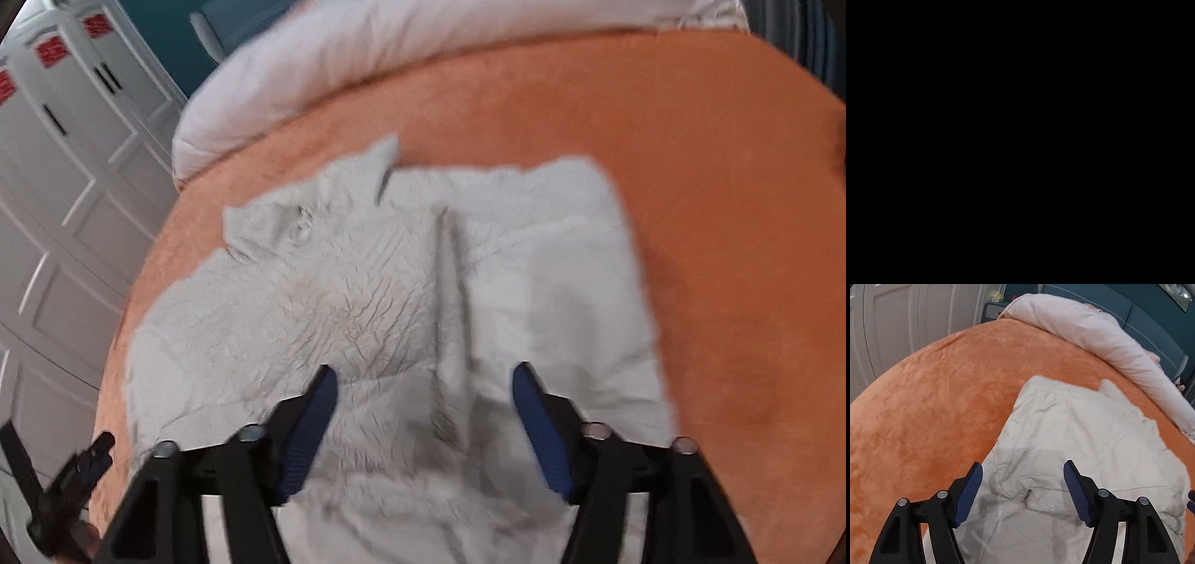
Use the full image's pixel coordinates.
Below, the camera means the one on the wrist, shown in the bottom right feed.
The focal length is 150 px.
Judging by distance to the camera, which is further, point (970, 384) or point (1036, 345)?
point (1036, 345)

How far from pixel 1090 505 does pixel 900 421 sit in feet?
0.762

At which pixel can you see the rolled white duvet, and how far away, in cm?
(1096, 329), 50.9 cm

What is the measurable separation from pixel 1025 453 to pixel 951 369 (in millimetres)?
218

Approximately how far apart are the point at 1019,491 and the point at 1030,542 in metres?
0.061

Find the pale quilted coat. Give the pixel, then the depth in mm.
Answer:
(1083, 447), 168 mm

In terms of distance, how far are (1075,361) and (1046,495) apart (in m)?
0.444

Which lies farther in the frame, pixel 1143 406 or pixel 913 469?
pixel 1143 406

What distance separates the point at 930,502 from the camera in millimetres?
62

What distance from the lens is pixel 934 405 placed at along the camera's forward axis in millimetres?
192

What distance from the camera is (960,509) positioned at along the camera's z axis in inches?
2.60

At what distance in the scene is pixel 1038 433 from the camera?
174mm

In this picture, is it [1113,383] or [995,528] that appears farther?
[1113,383]

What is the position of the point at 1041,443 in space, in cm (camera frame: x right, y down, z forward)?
(2.2, 2.3, 16.8)

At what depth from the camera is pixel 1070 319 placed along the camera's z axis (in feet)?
1.725

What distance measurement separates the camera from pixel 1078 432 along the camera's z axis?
178 millimetres

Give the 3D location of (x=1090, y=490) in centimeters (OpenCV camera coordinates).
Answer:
(4.1, 4.0, 7.7)

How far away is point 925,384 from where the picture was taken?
21.0 cm

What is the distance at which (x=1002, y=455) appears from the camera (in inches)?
6.23

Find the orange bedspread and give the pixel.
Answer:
(927,409)
